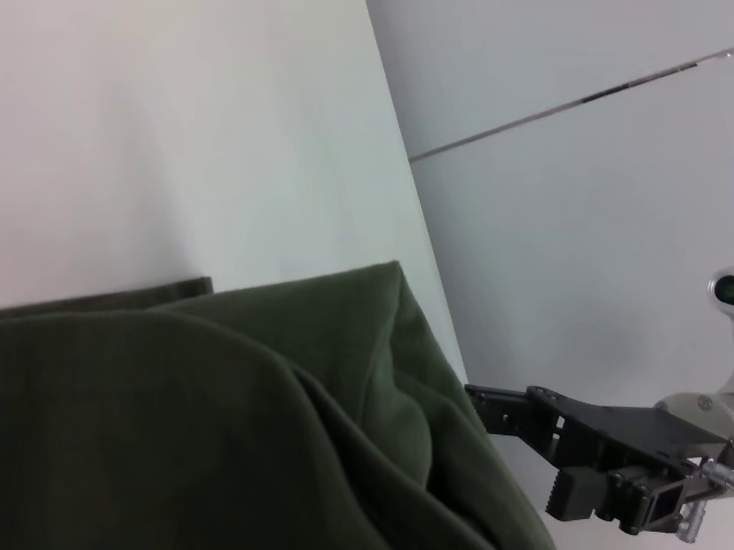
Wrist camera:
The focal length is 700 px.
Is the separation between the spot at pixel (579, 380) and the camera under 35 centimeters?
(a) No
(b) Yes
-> a
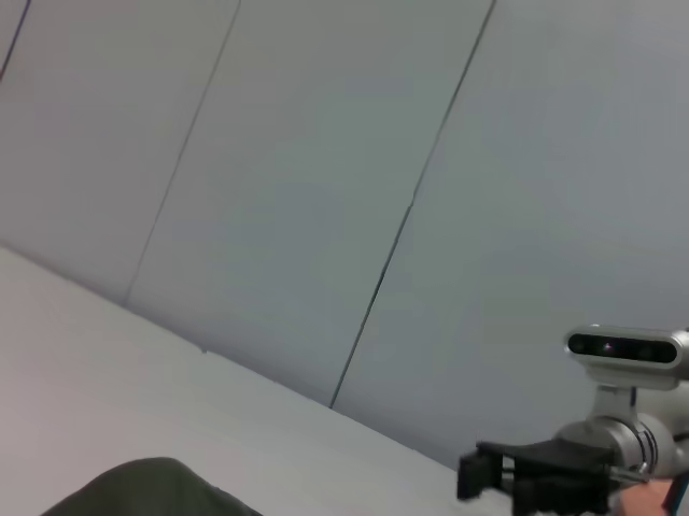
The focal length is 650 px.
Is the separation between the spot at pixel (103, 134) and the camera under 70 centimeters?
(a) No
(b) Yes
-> a
